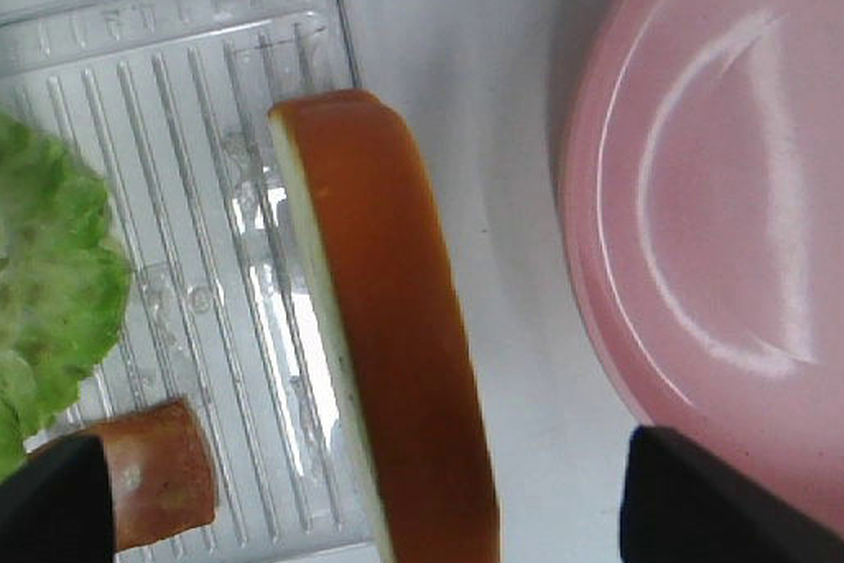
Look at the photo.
<question>How far must the end effector move forward until its tips are level with the plate seen at x=726, y=178? Round it.</question>
<answer>about 0.14 metres</answer>
<question>Where does the bread seen at x=364, y=216 sit relative to the end effector, in its frame, along all three axes? Round it.</question>
<answer>right 0.00 metres; up 0.04 metres; forward 0.01 metres</answer>
<question>To get my fingers lined up with the plate seen at x=726, y=178, which way and how far do I move sideways? Round it.</question>
<answer>right 0.11 metres</answer>
